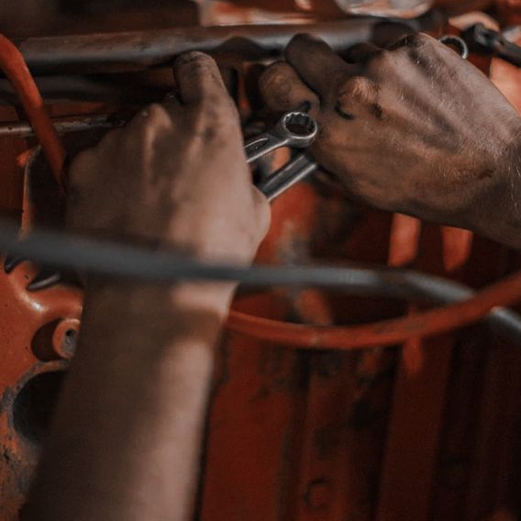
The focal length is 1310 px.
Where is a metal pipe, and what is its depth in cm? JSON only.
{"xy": [178, 42], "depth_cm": 66.4}
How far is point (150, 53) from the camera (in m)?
0.656
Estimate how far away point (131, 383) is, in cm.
55.6
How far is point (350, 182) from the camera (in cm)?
70.0
